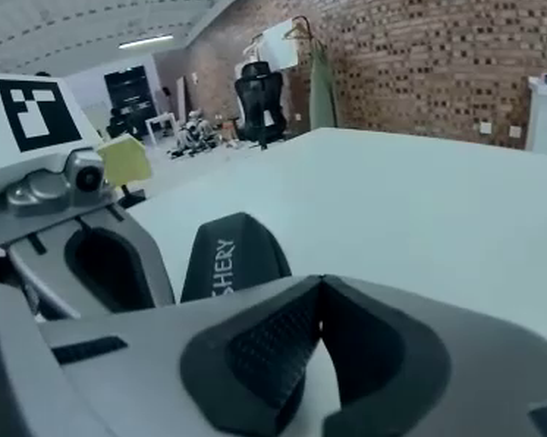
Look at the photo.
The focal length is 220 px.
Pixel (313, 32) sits 1.93 m from the camera.
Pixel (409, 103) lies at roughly 1.57 m from the camera.
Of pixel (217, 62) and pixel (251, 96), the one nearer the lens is pixel (251, 96).
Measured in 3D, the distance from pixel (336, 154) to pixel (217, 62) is 4.86 m.
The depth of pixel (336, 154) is 0.40 m.
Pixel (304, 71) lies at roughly 2.34 m from the camera.
